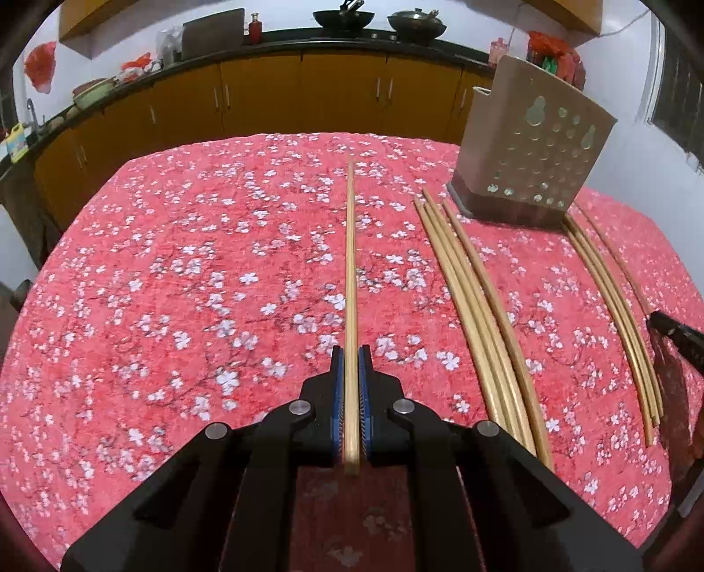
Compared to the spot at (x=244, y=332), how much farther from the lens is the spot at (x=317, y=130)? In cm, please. About 103.1 cm.
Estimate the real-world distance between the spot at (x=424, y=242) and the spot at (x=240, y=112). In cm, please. I'd say 129.0 cm.
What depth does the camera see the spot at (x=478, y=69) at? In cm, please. 91.1 cm.
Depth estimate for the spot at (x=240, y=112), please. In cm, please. Roughly 102.4 cm from the viewpoint.
